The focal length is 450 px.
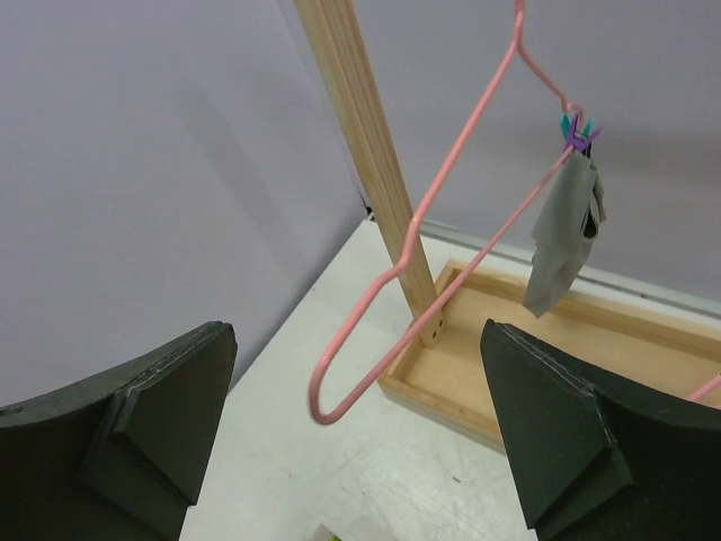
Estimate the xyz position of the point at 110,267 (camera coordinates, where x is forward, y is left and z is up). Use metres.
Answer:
(0.549, 0.308, 0.002)

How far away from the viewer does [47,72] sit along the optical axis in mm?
446

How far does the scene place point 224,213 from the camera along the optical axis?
662 millimetres

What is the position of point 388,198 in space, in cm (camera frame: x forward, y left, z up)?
(46.7, -3.1, 7.4)

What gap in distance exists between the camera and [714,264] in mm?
581

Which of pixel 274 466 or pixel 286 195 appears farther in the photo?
pixel 286 195

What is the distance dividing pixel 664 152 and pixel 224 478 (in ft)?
2.377

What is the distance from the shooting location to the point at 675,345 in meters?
0.567

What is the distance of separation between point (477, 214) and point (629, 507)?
0.738m

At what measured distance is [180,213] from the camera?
0.605 meters

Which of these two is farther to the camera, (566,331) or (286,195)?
(286,195)

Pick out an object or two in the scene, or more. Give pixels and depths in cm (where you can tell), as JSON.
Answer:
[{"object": "grey underwear", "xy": [567, 231], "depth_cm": 46.3}, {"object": "pink wire hanger", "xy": [445, 169]}]

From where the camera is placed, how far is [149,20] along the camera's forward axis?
0.509 m

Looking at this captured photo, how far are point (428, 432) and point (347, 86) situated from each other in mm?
460

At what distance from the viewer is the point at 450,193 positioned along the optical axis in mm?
774

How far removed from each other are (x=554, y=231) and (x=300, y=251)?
18.49 inches

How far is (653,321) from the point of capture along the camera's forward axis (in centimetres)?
55.9

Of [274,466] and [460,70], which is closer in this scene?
[460,70]
